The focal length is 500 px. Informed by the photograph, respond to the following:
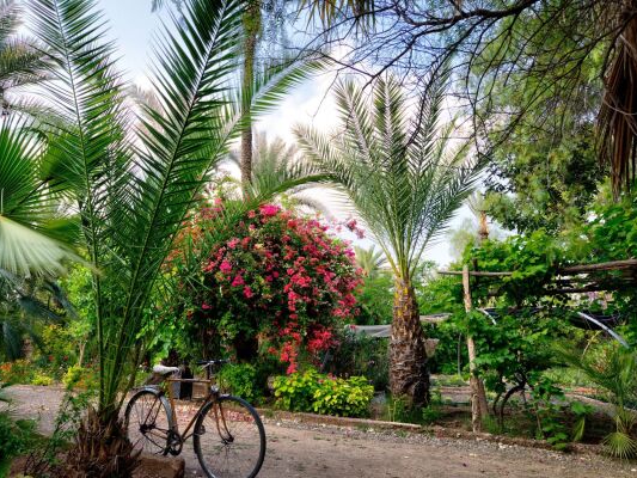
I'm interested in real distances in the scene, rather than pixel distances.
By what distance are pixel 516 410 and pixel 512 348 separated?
1946mm

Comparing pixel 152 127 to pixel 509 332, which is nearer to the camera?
pixel 152 127

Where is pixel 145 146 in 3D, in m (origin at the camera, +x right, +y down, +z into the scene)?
(-1.16, -0.62, 3.37)

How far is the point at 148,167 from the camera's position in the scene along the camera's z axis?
134 inches

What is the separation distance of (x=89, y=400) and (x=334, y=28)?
295cm

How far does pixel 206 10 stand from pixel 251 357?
6713 mm

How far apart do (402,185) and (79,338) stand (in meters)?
7.96

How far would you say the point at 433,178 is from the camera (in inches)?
301

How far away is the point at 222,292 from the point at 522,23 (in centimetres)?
559

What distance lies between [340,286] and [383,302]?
234 inches

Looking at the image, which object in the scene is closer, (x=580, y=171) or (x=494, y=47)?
(x=494, y=47)

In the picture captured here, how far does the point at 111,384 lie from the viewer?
3417 millimetres

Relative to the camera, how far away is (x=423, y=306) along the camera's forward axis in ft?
24.5

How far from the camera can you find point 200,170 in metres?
3.74

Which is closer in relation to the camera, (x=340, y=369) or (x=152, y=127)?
(x=152, y=127)

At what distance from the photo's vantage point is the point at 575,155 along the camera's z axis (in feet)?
38.9

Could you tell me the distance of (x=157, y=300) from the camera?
407 centimetres

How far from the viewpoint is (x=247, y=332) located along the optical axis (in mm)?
8011

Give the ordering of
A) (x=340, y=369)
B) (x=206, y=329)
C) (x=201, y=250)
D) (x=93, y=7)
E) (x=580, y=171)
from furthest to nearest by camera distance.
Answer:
(x=580, y=171) > (x=340, y=369) > (x=206, y=329) > (x=201, y=250) > (x=93, y=7)

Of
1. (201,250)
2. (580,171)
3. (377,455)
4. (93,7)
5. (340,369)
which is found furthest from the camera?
(580,171)

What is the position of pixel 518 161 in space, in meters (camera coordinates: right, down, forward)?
(4.46, -1.72, 11.24)

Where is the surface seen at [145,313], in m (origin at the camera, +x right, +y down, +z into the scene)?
(-1.33, 0.57, 3.84)

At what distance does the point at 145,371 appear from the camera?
8988mm
